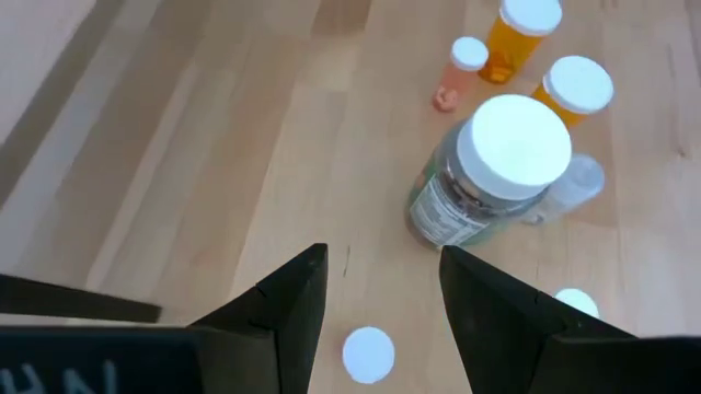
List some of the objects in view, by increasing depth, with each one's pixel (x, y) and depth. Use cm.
jar with white lid: [498, 162]; 16.0 cm
white round cap: [513, 147]; 16.3 cm
white round cap: [368, 352]; 17.6 cm
clear plastic bottle: [583, 180]; 22.4 cm
white round cap: [577, 83]; 24.6 cm
orange pill bottle: [469, 55]; 24.9 cm
white round cap: [468, 54]; 24.9 cm
orange pill bottle: [520, 25]; 26.3 cm

